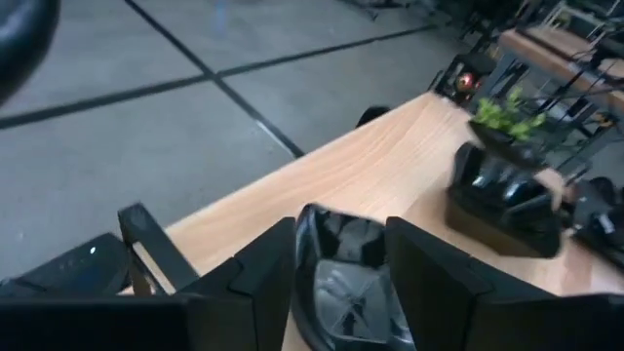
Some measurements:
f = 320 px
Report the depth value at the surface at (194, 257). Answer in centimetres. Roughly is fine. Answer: I'd say 18 cm.
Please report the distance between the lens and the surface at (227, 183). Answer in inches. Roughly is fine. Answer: Looks like 58 in.
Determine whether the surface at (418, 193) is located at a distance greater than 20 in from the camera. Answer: no
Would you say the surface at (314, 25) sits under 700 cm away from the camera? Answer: yes
